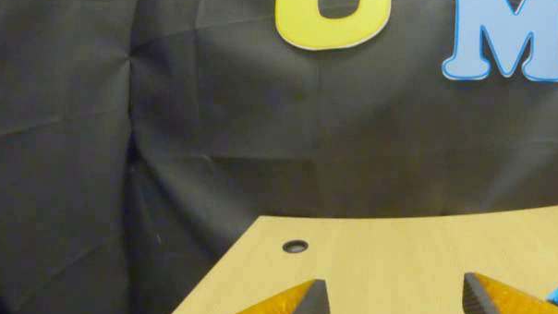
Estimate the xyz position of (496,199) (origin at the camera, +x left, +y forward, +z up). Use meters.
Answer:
(-0.496, 0.547, -0.125)

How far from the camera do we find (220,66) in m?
0.683

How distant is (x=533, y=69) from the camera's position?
429 millimetres

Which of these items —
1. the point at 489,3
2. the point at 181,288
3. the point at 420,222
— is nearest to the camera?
the point at 489,3

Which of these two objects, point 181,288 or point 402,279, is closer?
point 402,279

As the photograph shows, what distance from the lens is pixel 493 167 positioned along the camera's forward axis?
0.536 meters

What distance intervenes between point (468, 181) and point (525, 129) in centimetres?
19.7

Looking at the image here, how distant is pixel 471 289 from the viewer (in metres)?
0.102

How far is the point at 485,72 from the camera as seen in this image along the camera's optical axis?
47.6 centimetres

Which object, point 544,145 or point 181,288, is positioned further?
point 181,288

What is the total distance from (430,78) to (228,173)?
1.770ft

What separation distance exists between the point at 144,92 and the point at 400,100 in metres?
0.686

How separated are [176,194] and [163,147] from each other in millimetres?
149

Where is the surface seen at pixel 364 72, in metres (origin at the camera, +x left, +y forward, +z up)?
(-0.172, 0.581, 0.203)

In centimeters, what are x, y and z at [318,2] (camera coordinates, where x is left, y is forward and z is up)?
(-5.8, 56.5, 37.9)

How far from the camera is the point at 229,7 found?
0.642m

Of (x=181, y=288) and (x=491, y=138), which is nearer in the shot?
(x=491, y=138)

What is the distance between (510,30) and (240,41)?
0.613 meters

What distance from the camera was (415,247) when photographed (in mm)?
539

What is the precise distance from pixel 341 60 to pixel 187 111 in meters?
0.413

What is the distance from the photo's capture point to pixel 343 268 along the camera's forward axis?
1.708ft

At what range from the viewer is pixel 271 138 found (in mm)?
686

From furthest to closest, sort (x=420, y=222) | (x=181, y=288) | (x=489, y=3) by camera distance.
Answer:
1. (x=181, y=288)
2. (x=420, y=222)
3. (x=489, y=3)
